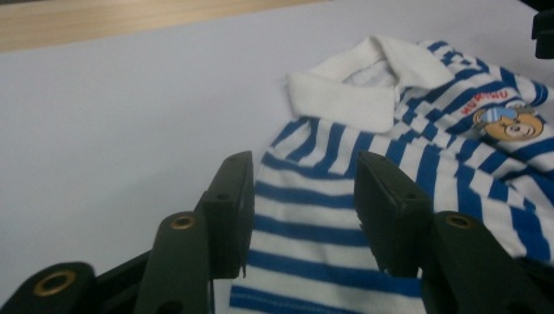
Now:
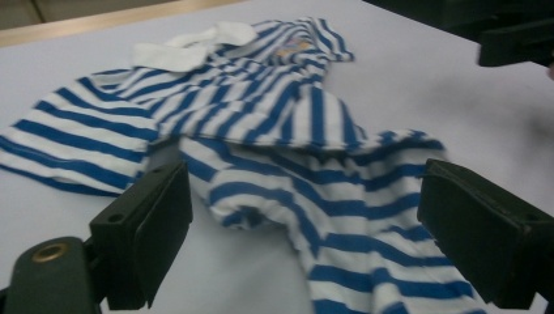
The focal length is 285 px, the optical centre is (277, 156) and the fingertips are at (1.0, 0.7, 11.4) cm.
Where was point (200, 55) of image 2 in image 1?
[389, 106]
